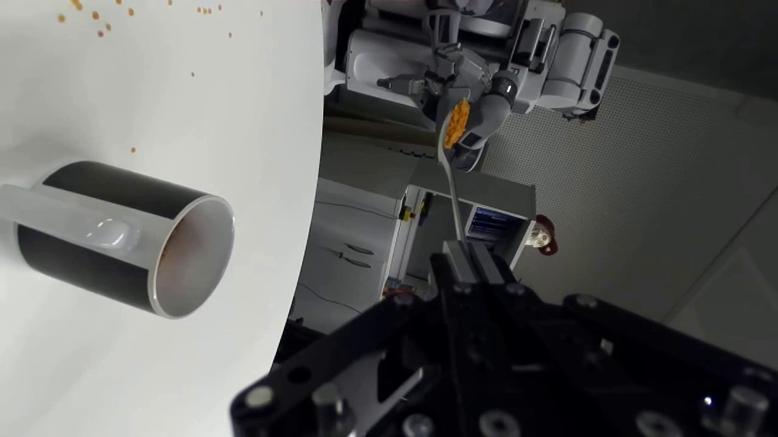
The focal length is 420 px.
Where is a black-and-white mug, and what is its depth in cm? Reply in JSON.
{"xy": [123, 232], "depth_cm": 23.0}
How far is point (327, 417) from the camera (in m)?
0.085
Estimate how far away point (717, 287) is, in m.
2.680
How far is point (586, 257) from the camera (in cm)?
291.5
